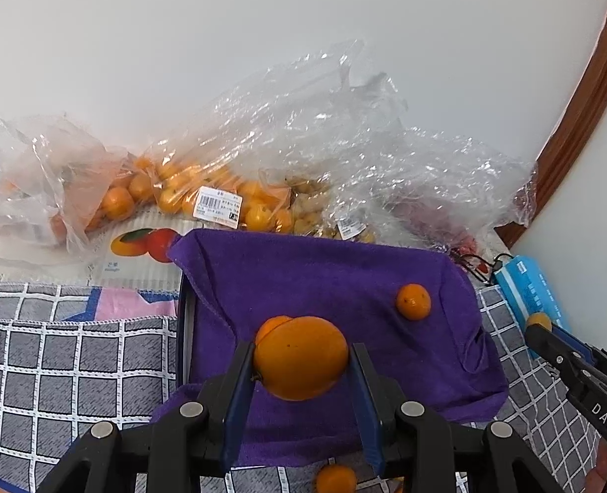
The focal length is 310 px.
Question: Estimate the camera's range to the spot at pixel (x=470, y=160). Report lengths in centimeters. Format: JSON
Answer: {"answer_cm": 27}

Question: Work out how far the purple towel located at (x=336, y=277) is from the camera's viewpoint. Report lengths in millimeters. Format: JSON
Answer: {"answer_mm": 337}

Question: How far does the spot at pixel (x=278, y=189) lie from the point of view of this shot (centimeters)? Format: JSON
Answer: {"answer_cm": 36}

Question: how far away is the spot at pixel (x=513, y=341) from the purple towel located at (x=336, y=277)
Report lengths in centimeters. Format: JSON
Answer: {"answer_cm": 28}

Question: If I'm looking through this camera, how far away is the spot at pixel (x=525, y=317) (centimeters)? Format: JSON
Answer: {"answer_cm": 36}

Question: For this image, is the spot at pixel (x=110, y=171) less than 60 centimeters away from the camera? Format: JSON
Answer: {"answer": true}

